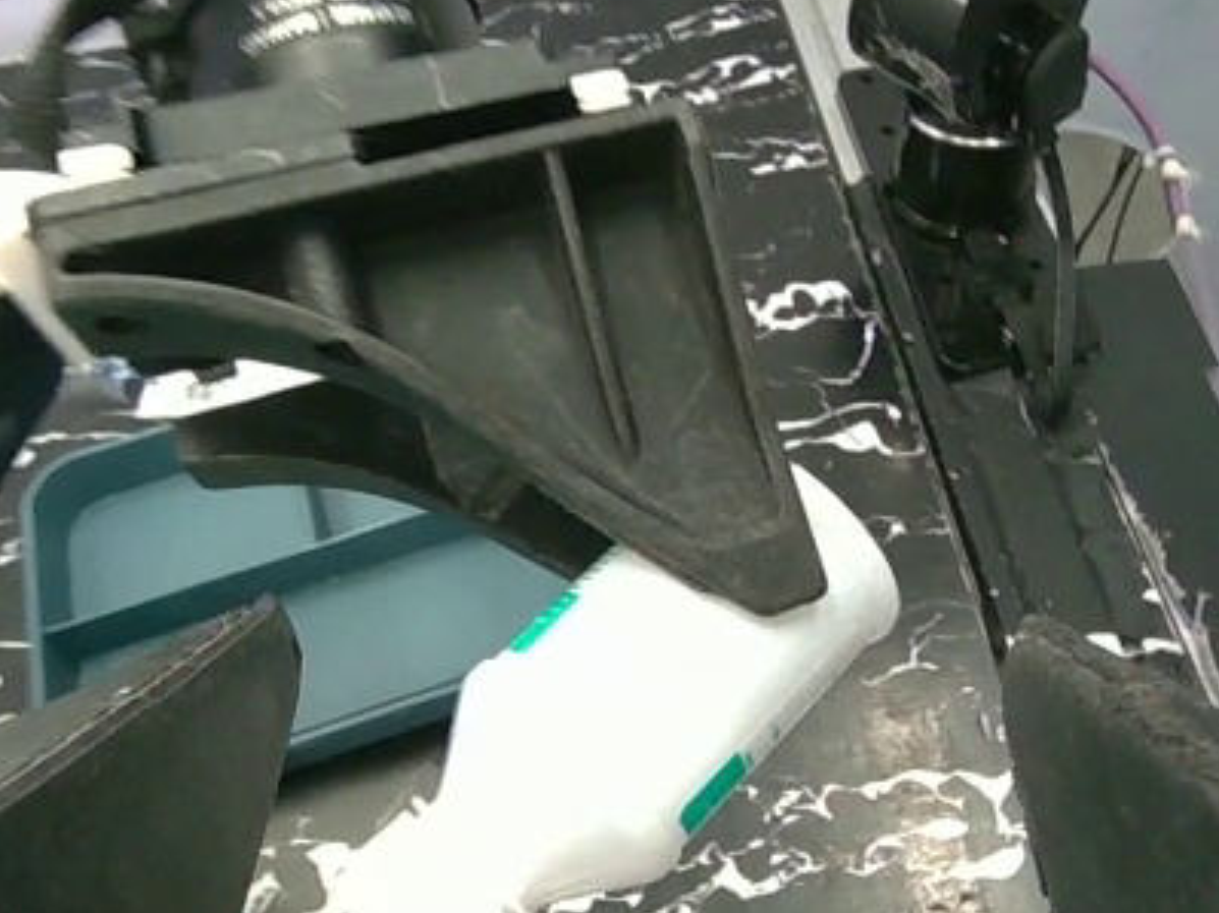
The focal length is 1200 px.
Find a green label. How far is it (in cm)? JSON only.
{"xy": [713, 795], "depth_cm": 18.9}
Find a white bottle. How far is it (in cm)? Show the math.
Location: (603, 734)
Edge pixels: (521, 637), (704, 820)
Span in pixels = sqrt((704 - 521)**2 + (820 - 637)**2) = 259 px
Real span ~ 4.1 cm
Distance = focal length * real span / span in pixels = 1200 * 4.1 / 259 = 19.0 cm
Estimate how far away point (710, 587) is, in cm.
18.5
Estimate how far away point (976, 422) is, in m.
0.49
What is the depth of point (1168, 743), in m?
0.10
